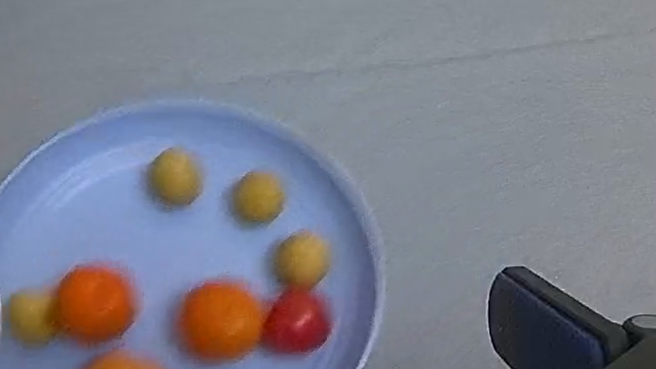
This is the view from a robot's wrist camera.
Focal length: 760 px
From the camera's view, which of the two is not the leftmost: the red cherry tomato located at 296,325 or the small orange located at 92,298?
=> the red cherry tomato
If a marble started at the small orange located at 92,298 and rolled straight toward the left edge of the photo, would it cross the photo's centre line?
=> no
